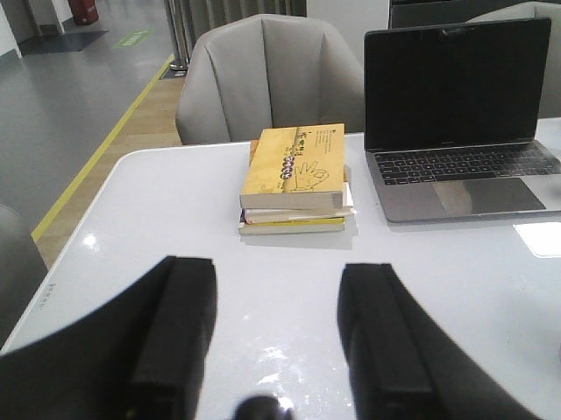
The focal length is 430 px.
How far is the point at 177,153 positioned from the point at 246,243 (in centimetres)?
32.7

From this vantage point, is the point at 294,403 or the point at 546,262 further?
the point at 546,262

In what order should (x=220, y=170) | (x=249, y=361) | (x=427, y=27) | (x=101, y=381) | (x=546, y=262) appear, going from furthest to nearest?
(x=220, y=170), (x=427, y=27), (x=546, y=262), (x=249, y=361), (x=101, y=381)

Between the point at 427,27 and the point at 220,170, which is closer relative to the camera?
the point at 427,27

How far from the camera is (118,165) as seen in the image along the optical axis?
0.834m

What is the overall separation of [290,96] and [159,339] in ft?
3.526

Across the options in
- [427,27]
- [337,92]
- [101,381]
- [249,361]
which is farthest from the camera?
[337,92]

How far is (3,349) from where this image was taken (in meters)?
0.496

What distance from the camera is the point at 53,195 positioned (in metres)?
2.285

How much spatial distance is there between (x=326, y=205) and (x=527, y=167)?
0.354 m

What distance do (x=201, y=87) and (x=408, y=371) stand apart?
40.39 inches

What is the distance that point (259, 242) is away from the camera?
613 mm

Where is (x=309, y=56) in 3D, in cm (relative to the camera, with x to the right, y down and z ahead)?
(7.1, -33.5, 107.4)

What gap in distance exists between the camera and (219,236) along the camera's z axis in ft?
2.074

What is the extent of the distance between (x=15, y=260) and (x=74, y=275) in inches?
8.06

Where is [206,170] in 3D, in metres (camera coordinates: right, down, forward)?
(-0.139, -0.038, 0.796)

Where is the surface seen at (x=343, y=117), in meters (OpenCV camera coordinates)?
(0.153, -0.181, 1.066)

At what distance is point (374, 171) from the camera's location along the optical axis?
28.56 inches

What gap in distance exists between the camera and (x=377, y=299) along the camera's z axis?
0.095 metres

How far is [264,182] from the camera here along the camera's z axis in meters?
0.628

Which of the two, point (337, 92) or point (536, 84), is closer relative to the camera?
point (536, 84)

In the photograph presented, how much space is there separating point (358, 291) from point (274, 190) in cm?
51.0

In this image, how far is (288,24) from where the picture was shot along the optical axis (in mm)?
1081
